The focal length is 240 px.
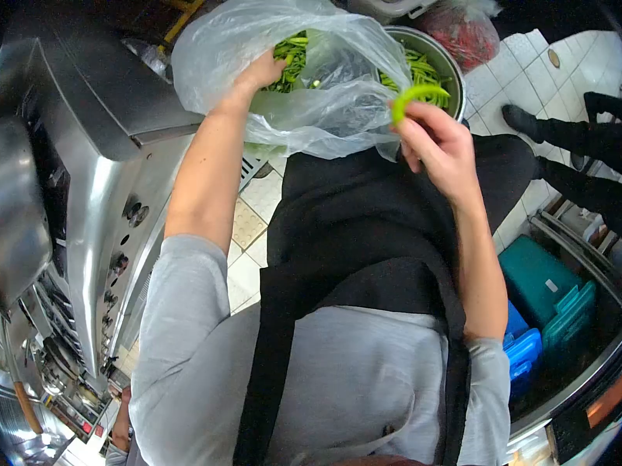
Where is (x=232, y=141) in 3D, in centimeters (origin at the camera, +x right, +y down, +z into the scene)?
(-10.1, -11.8, 28.0)

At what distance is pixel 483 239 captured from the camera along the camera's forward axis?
0.793 feet

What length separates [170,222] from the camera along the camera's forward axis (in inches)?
9.11

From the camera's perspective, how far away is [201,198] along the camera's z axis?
239 mm

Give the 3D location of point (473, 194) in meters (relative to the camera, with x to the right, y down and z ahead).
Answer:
(0.187, -0.045, 0.227)

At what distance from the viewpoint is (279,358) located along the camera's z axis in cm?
14.9

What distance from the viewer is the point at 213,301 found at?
211mm

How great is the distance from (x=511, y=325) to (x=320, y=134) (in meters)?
0.913

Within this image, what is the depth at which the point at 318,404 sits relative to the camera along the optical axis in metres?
0.143

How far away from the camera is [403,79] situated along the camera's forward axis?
0.896ft

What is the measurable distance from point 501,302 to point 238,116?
45.2 cm

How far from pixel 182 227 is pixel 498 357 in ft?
1.389

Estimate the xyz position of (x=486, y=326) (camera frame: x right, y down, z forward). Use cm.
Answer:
(24.6, 13.2, 25.1)

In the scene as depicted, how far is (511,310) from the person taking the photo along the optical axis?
0.652 m

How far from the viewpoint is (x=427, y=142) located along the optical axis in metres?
0.213
